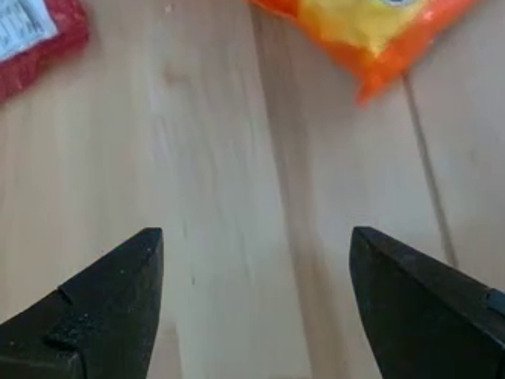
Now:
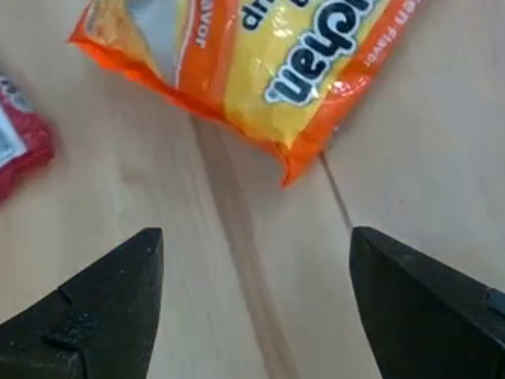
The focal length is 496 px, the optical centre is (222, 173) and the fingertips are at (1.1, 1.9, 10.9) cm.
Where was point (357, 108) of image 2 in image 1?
[463, 19]
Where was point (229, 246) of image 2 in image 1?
[277, 166]
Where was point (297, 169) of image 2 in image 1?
[378, 84]
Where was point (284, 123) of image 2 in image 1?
[371, 26]
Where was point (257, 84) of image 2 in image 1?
out of view
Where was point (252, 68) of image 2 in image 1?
out of view
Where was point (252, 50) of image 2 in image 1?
out of view
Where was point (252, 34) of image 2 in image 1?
out of view
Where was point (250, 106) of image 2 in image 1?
[334, 1]
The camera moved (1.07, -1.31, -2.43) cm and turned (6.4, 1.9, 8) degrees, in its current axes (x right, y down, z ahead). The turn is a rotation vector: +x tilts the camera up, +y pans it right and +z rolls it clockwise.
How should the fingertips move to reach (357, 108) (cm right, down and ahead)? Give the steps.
In image 1: (463, 19)
Lens distortion: small
With the camera's turn undone = (463, 19) rotated by (-6.4, -1.9, -8) degrees = (417, 50)
Shift in x = 417 - 357 = 60 px
Pixels from centre = 417 - 222 = 195 px
Depth = (focal length * move right - pixels from centre * move ahead) / shift = (496 * 1.07 - 195 * (-2.43)) / 60 = (530.72 - (-473.85)) / 60 = 1004.57 / 60 = 16.7 cm
Right of the camera = (x - centre x) * depth / focal length = (357 - 222) * 16.7 / 496 = 4.5 cm
Down from the camera = (y - centre y) * depth / focal length = (108 - 173) * 16.7 / 496 = -2.2 cm
From the fingertips = (right, down, depth) - fingertips = (4.5, -2.2, 16.7) - (1.1, 1.9, 10.9) = (3.4, -4.1, 5.8) cm
Between the fingers? no
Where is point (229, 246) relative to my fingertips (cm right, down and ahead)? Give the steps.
In image 1: (277, 166)
Lens distortion: small
With the camera's turn undone = (277, 166) rotated by (-6.4, -1.9, -8) degrees = (263, 215)
Shift in x = 263 - 229 = 34 px
Pixels from centre = 263 - 222 = 41 px
Depth = (focal length * move right - pixels from centre * move ahead) / shift = (496 * 1.07 - 41 * (-2.43)) / 34 = (530.72 - (-99.63)) / 34 = 630.35 / 34 = 18.5 cm
Right of the camera = (x - centre x) * depth / focal length = (229 - 222) * 18.5 / 496 = 0.3 cm
Down from the camera = (y - centre y) * depth / focal length = (246 - 173) * 18.5 / 496 = 2.7 cm
From the fingertips = (right, down, depth) - fingertips = (0.3, 2.7, 18.5) - (1.1, 1.9, 10.9) = (-0.8, 0.8, 7.6) cm
Between the fingers? no
